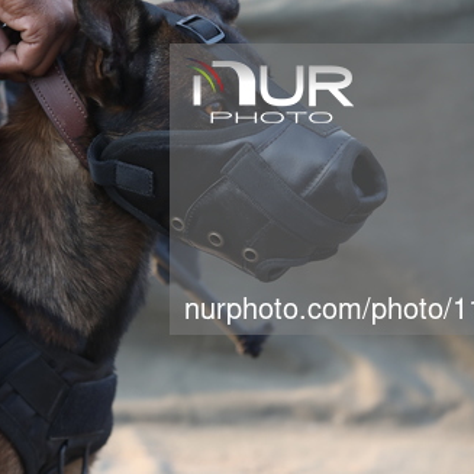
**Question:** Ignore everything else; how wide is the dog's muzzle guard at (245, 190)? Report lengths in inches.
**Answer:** 4.0 inches

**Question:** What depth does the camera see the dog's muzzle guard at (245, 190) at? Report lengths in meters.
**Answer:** 0.895 meters

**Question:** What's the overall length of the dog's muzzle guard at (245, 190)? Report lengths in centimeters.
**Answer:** 20.7 centimeters

